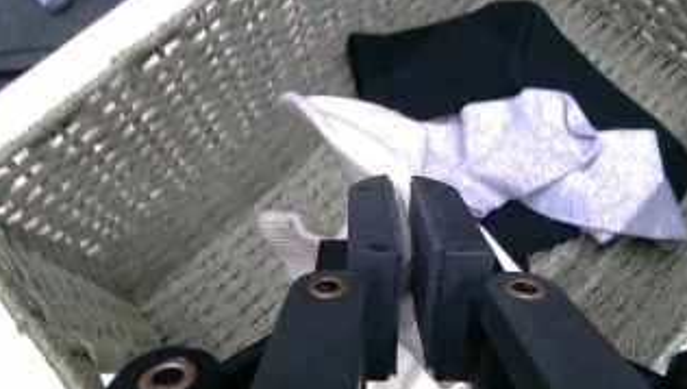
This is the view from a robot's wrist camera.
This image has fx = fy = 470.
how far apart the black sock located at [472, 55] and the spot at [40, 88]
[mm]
317 mm
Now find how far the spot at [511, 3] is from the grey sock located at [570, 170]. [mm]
143 mm
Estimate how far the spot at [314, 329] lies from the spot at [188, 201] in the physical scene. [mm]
265 mm
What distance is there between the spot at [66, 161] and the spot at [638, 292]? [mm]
315 mm
